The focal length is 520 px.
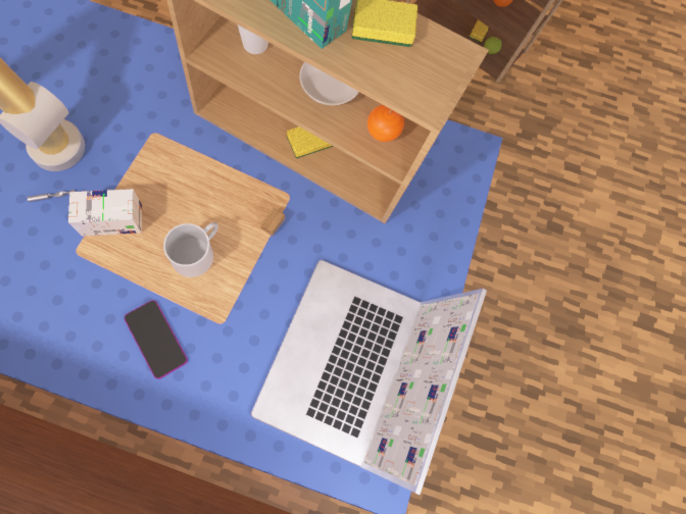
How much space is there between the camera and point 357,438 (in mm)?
1031

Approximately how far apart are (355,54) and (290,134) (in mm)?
376

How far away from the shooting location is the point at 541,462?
188.5cm

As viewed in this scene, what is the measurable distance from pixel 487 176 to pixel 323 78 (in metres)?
0.468

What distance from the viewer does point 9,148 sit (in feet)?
3.684

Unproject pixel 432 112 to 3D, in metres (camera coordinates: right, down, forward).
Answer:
(0.137, -0.223, 0.825)

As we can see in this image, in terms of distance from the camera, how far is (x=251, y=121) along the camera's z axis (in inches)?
47.64

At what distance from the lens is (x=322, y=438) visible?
3.356ft

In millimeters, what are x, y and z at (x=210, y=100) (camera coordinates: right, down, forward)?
(-311, -369, 1213)

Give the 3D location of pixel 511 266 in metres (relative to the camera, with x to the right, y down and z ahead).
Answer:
(0.651, 0.037, 2.094)

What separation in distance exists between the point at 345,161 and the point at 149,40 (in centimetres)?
57.5

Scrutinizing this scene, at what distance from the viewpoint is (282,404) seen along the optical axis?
1031 mm

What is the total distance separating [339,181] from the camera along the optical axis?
1.194m

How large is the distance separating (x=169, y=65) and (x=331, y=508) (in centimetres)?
144.3

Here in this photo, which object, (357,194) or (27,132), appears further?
(357,194)

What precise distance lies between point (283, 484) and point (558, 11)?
2369mm

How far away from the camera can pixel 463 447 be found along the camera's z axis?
186.3 cm

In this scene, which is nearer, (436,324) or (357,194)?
(436,324)

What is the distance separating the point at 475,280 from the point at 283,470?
126.0cm

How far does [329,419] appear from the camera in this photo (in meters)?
1.034
